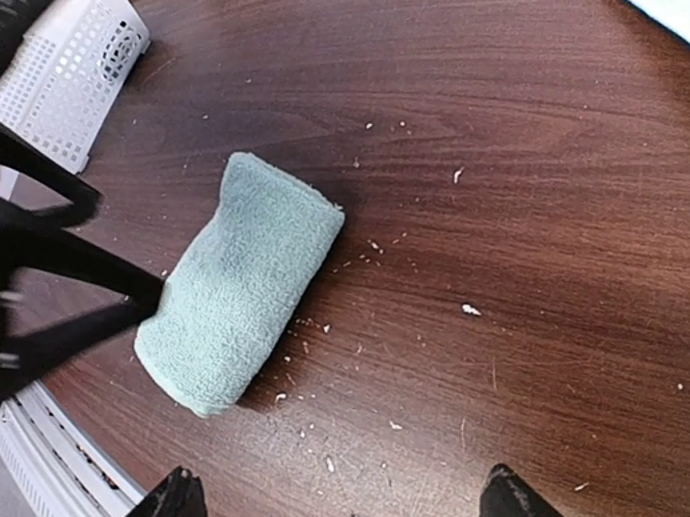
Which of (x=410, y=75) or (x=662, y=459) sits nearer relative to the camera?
(x=662, y=459)

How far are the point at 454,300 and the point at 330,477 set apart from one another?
0.11 meters

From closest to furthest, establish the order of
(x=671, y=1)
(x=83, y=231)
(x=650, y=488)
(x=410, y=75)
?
(x=650, y=488) → (x=671, y=1) → (x=410, y=75) → (x=83, y=231)

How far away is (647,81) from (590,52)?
0.118 feet

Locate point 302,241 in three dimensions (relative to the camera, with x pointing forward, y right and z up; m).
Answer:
(0.219, -0.021, 0.008)

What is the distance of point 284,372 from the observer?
0.791ft

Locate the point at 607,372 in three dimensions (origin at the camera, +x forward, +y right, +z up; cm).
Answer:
(16.2, 10.9, -4.7)

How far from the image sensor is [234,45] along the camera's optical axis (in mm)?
359

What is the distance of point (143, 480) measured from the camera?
0.27 meters

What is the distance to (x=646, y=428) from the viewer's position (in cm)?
14.7

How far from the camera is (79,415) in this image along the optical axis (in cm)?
33.4

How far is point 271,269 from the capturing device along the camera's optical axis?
0.22 m

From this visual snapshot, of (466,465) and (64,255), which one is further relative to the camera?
(466,465)

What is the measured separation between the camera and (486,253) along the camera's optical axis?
20.4 centimetres

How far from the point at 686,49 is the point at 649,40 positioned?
21 millimetres

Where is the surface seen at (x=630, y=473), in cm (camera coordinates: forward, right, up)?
(14.5, 11.7, -8.8)

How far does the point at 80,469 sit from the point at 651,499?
1.319 ft

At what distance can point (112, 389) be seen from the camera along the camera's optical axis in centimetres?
31.7

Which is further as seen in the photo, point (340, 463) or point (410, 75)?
point (410, 75)

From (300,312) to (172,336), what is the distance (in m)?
0.07

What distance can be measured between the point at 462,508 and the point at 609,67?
8.89 inches

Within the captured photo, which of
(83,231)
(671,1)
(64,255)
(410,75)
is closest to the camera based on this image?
(64,255)

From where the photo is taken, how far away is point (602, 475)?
5.93 inches
